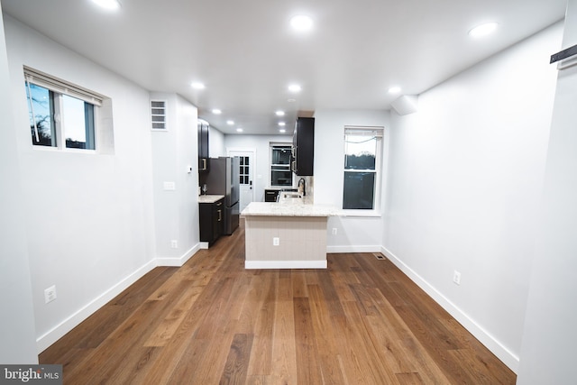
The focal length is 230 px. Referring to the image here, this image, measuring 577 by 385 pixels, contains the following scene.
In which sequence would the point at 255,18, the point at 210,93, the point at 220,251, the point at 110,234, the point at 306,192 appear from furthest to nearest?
the point at 306,192 > the point at 220,251 > the point at 210,93 > the point at 110,234 > the point at 255,18

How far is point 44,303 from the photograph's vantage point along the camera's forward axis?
1.84 metres

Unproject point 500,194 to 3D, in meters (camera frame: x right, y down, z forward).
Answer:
(1.76, 0.01, 1.89)

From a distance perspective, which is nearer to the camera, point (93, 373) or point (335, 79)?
point (93, 373)

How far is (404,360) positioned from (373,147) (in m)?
3.26

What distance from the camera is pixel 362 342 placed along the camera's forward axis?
197cm

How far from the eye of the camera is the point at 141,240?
3061 millimetres

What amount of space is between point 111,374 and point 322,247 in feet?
8.48

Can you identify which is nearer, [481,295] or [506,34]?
[506,34]

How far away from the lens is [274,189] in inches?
262

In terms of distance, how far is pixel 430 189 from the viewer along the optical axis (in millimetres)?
2816

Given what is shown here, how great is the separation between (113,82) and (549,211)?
3825 mm

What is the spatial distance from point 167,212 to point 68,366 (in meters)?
1.95

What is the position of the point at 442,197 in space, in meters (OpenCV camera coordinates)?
(1.76, 0.06, 2.61)

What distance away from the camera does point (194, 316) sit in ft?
7.51

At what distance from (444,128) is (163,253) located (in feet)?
13.4

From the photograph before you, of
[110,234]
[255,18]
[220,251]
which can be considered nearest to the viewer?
[255,18]

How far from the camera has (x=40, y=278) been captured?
70.7 inches

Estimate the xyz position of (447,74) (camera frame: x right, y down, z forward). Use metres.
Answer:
(1.68, -1.25, 2.40)

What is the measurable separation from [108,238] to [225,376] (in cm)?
195

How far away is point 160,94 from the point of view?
320 cm

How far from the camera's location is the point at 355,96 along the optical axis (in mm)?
3168

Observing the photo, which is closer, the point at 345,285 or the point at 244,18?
the point at 244,18
